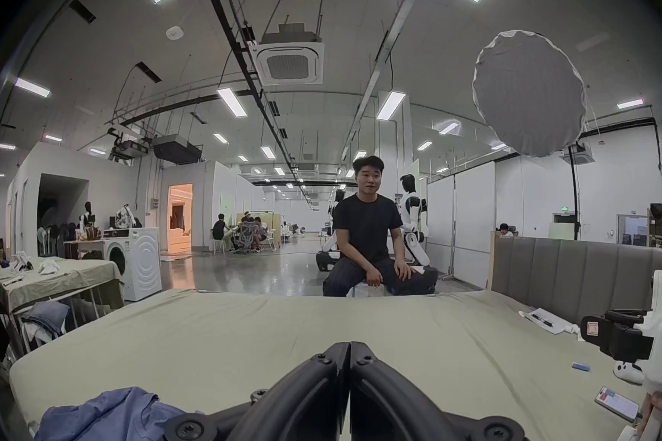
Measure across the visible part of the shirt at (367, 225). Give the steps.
Real size ≈ 45.0 cm
Edges: (350, 243), (392, 201)
Size in the image = √((392 - 350)² + (243 - 201)²) = 59 px
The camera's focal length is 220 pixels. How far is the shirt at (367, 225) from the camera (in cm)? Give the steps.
Distance = focal length × real size / size in the image = 220 × 45.0 / 59 = 167.8 cm
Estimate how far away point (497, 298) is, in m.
1.004
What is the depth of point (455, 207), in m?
3.346
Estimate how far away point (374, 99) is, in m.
5.738
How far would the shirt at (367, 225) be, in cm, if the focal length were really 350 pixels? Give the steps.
Distance = focal length × real size / size in the image = 350 × 45.0 / 59 = 266.9 cm
